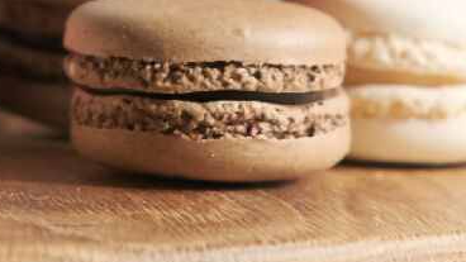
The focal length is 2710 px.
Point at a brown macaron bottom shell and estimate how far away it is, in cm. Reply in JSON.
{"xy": [212, 137], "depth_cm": 39.6}
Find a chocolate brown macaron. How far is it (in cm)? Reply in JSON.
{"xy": [208, 86], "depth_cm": 39.5}
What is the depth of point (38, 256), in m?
0.35
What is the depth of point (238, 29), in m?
0.40
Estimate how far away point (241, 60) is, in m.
0.40
